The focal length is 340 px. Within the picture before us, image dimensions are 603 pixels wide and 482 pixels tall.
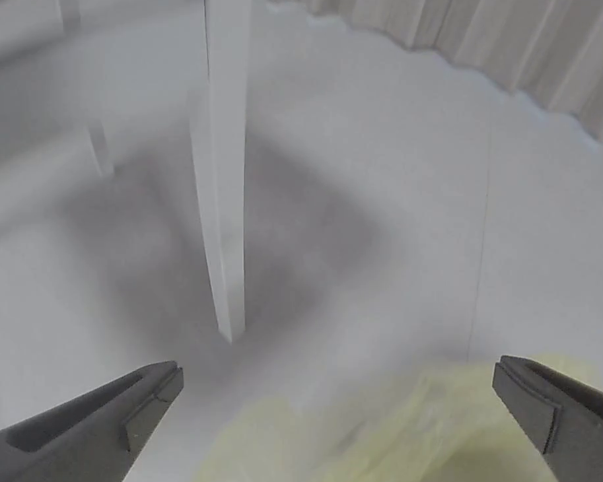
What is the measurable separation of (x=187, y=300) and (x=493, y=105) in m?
1.13

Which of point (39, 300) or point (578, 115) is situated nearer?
point (39, 300)

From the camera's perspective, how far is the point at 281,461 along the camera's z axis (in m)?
0.42

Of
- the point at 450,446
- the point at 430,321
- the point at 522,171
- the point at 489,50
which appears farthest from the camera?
the point at 489,50

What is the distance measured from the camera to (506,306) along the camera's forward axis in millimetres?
593

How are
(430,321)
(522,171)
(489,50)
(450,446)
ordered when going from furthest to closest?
(489,50) > (522,171) > (430,321) > (450,446)

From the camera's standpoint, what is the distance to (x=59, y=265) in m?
0.54

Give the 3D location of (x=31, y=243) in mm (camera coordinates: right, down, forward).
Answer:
(-507, 19, 551)

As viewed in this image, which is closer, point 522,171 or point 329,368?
point 329,368

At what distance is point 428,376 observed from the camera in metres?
0.51

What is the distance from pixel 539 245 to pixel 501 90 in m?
0.68

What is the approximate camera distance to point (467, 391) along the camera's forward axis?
0.50 meters

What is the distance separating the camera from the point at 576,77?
0.86 m

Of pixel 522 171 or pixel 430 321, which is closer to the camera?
pixel 430 321

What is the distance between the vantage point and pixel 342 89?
0.94m

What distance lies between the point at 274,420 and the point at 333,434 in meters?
0.08

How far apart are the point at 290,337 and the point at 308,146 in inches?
17.42

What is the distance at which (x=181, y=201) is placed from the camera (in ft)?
2.12

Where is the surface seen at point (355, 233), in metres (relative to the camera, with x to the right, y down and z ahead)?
(0.104, -0.014, 0.650)

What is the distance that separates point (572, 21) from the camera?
29.74 inches

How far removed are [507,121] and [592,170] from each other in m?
0.35

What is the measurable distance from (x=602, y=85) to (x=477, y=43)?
0.49 metres

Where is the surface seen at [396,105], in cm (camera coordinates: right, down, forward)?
(27.8, -39.3, 92.5)
